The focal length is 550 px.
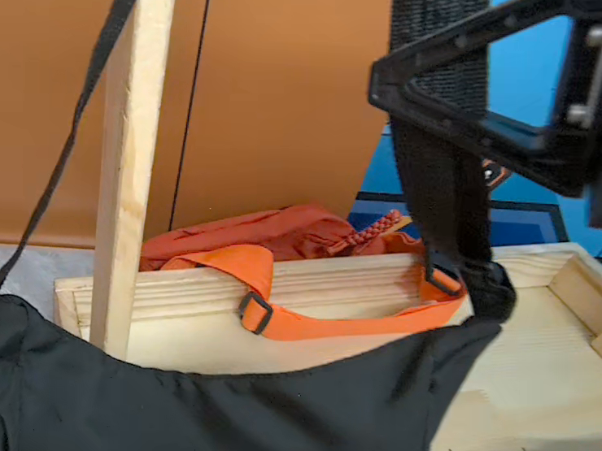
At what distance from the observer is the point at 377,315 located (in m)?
0.603

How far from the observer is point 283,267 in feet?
1.799

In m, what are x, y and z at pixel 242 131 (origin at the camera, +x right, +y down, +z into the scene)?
(-0.065, -0.090, 0.598)

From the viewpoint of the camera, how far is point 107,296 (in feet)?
0.998

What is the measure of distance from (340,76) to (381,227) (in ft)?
0.514

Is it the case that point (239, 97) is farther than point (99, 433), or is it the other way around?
point (239, 97)

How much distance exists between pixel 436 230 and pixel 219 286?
28.2 cm

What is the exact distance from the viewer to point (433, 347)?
30.1 cm

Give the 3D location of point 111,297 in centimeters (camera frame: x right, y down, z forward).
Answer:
(-10.8, 3.8, 30.1)

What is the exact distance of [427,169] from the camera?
0.831ft

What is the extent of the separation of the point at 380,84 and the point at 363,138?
0.404 m

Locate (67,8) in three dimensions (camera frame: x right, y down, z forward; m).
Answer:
(-0.206, -0.184, 0.480)

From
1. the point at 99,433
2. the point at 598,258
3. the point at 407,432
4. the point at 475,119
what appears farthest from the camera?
the point at 598,258

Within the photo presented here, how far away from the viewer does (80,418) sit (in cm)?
27.4

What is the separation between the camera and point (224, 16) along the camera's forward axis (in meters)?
0.530

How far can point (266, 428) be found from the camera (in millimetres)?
298

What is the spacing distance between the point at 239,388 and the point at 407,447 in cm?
8.8

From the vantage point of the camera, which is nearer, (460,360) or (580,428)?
(460,360)

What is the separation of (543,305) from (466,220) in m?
0.483

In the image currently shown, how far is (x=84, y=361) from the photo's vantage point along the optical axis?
0.285 metres

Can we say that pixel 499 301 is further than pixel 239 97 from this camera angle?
No

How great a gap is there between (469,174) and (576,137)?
4.1 centimetres

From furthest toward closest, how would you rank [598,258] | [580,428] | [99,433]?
[598,258] > [580,428] > [99,433]
